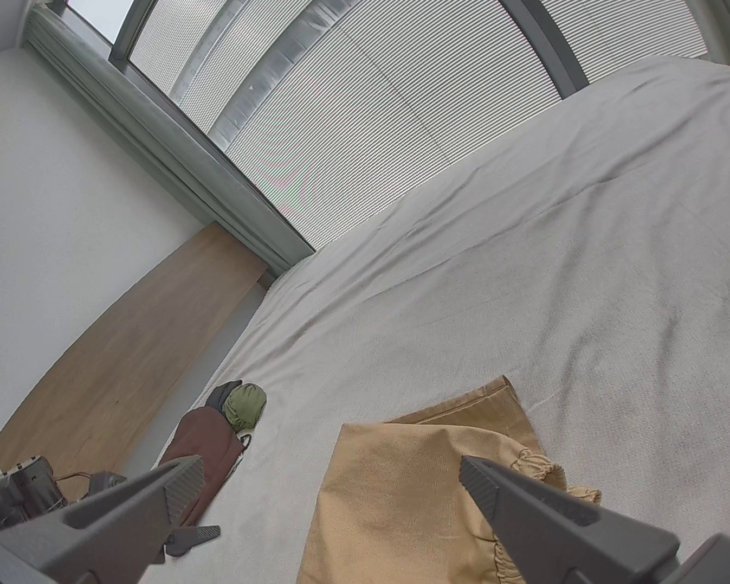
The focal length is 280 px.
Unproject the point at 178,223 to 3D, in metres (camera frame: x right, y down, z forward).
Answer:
(-0.949, -0.376, 1.246)

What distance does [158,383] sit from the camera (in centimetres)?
81.8

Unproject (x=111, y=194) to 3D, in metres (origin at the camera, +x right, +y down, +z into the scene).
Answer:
(-1.188, -0.503, 0.988)

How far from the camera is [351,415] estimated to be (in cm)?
36.6

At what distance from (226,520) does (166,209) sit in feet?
4.758

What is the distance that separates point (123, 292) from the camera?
35.27 inches

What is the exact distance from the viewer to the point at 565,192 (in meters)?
0.416

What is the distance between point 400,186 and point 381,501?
121.7cm

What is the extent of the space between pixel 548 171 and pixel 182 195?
1.541 metres

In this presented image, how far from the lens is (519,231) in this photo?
0.427 metres

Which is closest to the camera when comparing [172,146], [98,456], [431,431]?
[431,431]

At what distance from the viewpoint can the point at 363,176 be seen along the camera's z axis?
1230mm

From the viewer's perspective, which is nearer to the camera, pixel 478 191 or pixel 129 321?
pixel 478 191

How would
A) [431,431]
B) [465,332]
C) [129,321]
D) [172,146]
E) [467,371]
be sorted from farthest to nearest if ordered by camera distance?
[172,146] → [129,321] → [465,332] → [467,371] → [431,431]

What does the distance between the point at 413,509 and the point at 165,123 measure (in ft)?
5.337

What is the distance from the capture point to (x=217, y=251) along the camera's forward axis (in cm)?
129.1

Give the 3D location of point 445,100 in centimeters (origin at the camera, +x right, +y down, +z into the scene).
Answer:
(33.0, -75.6, 99.2)

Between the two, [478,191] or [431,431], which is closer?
[431,431]

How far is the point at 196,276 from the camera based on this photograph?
1.145 metres

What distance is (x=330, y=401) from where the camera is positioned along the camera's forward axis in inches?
16.50

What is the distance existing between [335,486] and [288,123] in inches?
52.91

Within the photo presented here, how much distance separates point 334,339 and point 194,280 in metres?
0.916

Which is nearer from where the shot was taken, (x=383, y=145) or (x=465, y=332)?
(x=465, y=332)
